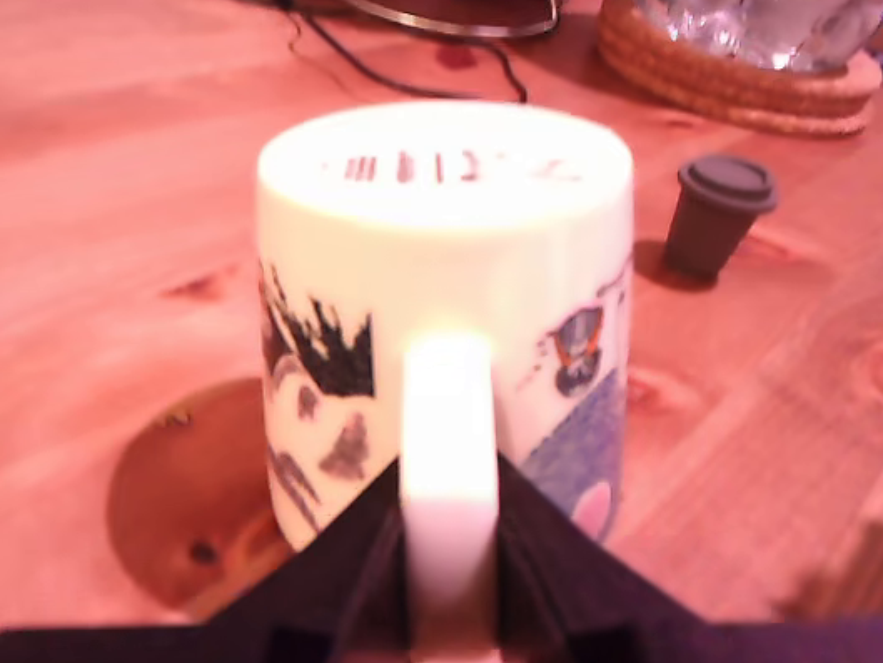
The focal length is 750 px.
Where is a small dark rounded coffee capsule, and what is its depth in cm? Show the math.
Pixel: (728, 192)
Edges: (711, 278), (732, 158)
Size in pixels = √((732 - 711)² + (278 - 158)²) = 122 px
Physical size ≈ 4.6 cm
Depth = focal length · physical size / size in pixels = 750 · 4.6 / 122 = 28.3 cm
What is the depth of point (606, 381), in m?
0.134
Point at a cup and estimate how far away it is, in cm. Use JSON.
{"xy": [428, 227], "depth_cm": 10.9}
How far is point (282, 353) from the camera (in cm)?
13.3
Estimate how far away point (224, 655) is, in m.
0.057
